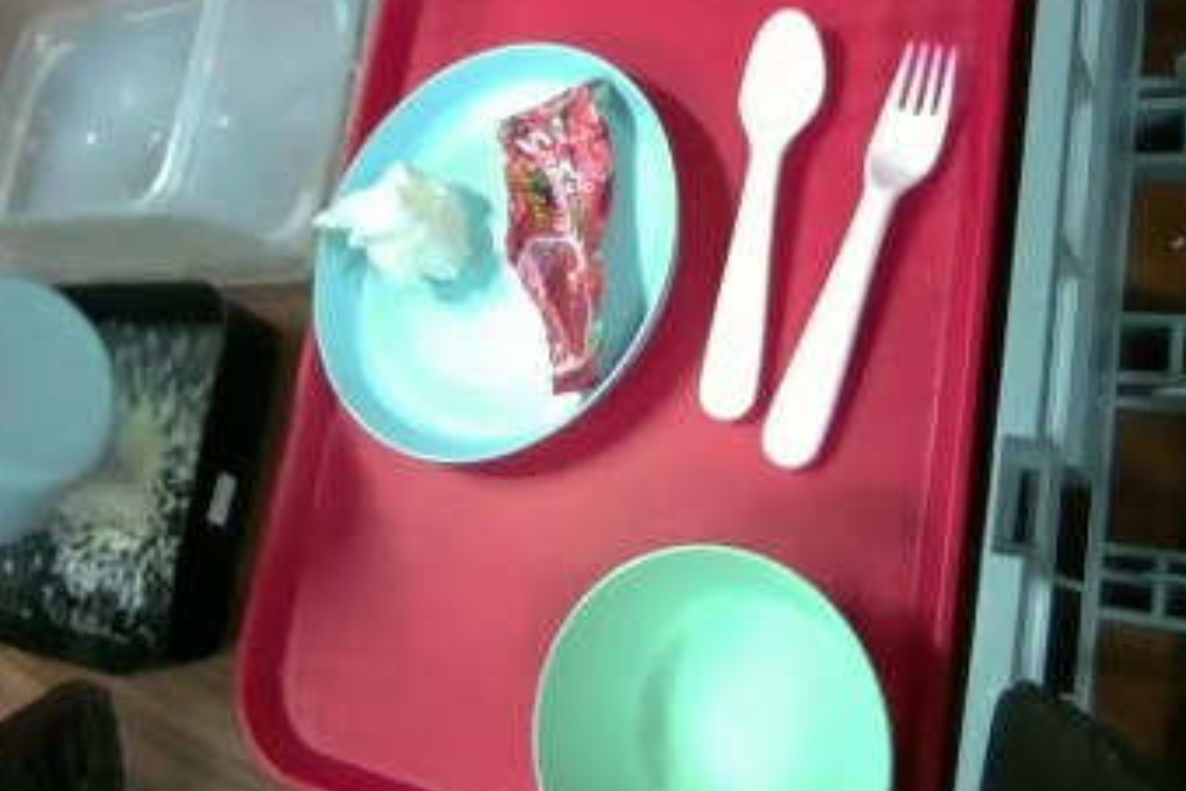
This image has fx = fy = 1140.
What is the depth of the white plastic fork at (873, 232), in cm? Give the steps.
Actual size ≈ 16.1 cm
Opposite edges: (785, 467), (943, 48)
Size in the image = sqrt((943 - 785)^2 + (467 - 48)^2) = 448 px
Distance from the camera = focal length * actual size / size in the image = 1140 * 16.1 / 448 = 41.0 cm
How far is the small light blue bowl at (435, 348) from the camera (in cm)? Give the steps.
Actual size ≈ 18.4 cm
Opposite edges: (347, 405), (648, 103)
Size in the image = sqrt((648 - 347)^2 + (405 - 103)^2) = 426 px
Distance from the camera = focal length * actual size / size in the image = 1140 * 18.4 / 426 = 49.2 cm
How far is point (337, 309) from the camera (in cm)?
52.1
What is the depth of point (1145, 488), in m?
0.340
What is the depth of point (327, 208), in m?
0.563
